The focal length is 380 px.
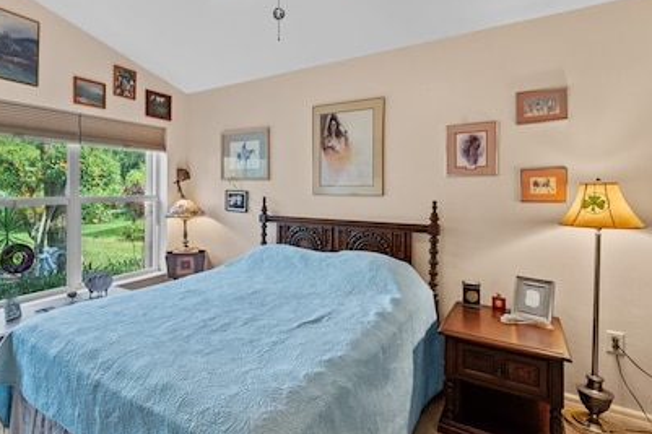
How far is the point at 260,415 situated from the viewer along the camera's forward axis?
118 centimetres

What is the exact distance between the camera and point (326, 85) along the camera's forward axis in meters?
3.30

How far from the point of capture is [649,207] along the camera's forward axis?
2.52 m

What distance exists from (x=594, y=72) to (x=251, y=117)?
2579 mm

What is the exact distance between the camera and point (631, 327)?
2.61 meters

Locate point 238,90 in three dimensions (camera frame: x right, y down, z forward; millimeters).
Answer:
(-916, -1287, 3718)

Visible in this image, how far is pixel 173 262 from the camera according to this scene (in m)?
3.66

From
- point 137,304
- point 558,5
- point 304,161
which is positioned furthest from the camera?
point 304,161

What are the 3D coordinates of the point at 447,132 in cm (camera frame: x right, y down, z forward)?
(83, -62, 291)

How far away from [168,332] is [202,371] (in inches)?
16.6

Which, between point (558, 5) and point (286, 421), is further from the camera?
point (558, 5)

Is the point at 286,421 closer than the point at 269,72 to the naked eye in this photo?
Yes

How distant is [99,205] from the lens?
3.38 metres

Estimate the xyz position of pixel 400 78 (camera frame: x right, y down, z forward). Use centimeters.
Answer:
(54, -107, 304)

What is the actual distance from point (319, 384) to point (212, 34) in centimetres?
280

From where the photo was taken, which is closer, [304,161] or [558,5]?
[558,5]

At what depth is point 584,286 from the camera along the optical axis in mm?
2679

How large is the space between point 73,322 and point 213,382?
2.99 feet

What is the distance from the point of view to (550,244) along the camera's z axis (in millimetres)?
2724

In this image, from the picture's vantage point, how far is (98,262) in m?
3.43

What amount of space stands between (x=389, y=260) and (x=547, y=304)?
923mm

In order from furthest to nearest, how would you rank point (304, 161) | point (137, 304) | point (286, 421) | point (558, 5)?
point (304, 161) > point (558, 5) > point (137, 304) > point (286, 421)

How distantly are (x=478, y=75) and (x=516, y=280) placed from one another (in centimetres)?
140
